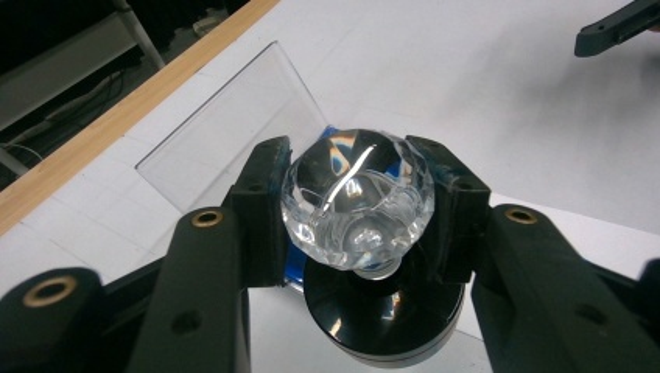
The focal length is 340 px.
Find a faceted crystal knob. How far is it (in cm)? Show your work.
Position in the image: (369, 226)
Opposite edges: (285, 175), (427, 222)
Span in pixels = sqrt((427 - 285)^2 + (222 - 175)^2) = 150 px
Actual span: about 4.0 cm
Distance = focal length * actual span / span in pixels = 340 * 4.0 / 150 = 9.1 cm
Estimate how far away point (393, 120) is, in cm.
31.3
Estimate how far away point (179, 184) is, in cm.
20.8
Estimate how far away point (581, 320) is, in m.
0.050
